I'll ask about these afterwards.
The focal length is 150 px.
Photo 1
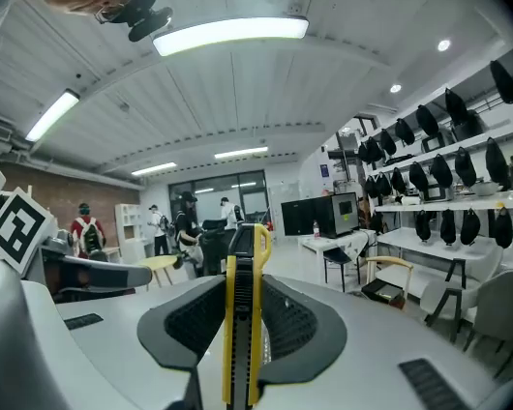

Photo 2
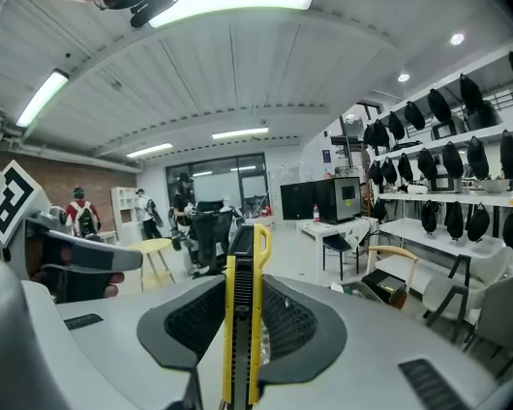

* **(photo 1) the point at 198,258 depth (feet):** 6.0
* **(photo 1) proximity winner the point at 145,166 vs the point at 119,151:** point at 119,151
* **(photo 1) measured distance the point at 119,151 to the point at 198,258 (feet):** 9.8
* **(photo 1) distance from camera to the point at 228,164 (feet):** 15.0
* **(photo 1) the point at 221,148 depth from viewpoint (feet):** 11.5
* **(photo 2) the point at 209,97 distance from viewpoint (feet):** 6.6
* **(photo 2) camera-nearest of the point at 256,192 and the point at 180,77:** point at 180,77
